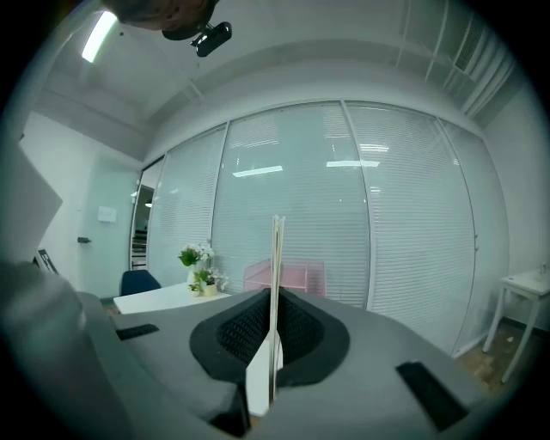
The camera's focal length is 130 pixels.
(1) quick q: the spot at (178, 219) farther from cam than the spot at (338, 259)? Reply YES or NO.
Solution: YES
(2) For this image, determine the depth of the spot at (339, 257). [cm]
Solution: about 68.0 centimeters
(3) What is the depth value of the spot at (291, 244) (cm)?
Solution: about 76.9 centimeters
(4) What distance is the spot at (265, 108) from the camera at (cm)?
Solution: about 105.9 centimeters
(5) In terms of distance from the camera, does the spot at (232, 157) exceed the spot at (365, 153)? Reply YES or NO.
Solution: YES
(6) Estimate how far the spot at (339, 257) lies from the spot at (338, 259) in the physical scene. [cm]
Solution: about 1.1 centimeters
